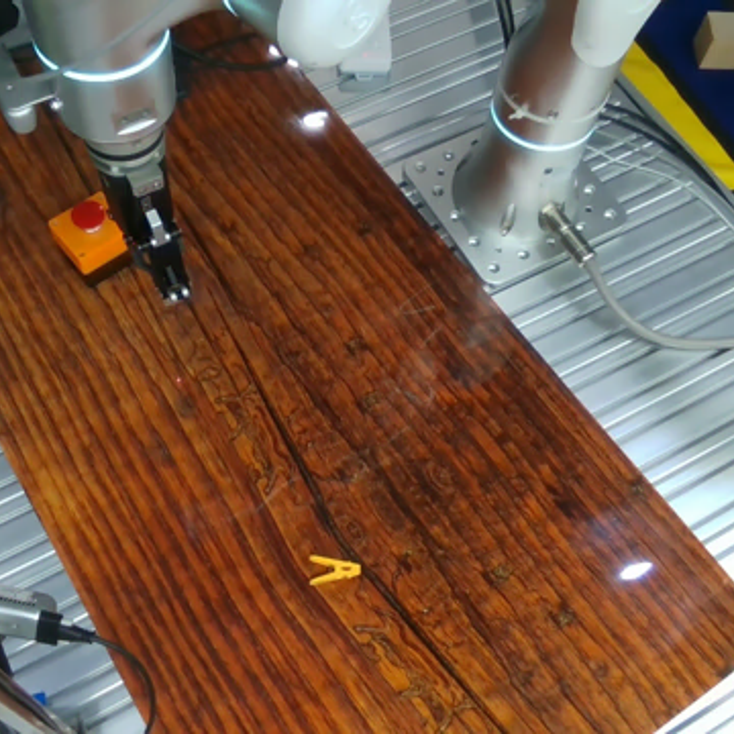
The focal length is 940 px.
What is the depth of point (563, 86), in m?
0.991
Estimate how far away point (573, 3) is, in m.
0.893
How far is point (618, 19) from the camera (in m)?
0.903
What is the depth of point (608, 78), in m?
0.997
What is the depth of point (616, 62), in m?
0.979
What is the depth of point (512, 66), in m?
1.026
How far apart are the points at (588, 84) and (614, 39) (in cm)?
6.2
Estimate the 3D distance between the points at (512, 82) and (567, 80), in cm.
7.0
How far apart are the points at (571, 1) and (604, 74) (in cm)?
11.6
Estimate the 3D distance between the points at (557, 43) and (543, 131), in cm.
11.9
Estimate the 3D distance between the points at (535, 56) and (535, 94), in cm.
4.5
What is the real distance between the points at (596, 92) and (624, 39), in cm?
7.0
